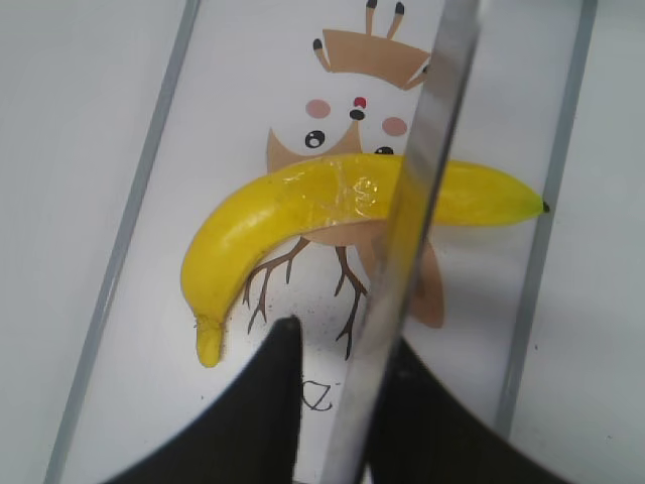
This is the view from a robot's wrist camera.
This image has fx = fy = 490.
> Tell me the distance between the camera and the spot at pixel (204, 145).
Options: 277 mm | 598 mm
277 mm
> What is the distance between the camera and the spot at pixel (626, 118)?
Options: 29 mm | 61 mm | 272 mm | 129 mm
272 mm
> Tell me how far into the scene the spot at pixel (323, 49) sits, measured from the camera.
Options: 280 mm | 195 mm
280 mm
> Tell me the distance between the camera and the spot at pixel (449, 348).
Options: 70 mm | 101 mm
101 mm
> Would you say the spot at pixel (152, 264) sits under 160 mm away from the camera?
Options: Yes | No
No
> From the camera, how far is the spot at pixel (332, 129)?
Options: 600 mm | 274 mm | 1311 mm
274 mm
